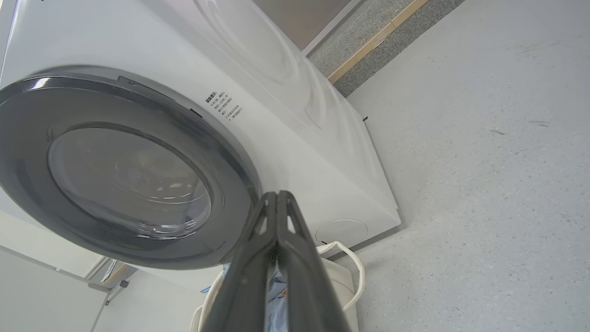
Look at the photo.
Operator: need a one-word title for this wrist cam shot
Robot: Laundry
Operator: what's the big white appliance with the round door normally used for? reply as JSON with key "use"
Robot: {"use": "washing clothes"}
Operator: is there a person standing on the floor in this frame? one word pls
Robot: No
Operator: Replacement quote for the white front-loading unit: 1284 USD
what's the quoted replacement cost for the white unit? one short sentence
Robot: The quoted replacement cost is 1284 USD.
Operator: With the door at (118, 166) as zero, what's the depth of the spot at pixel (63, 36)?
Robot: -0.186 m
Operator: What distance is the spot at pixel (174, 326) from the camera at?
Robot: 1.162 m
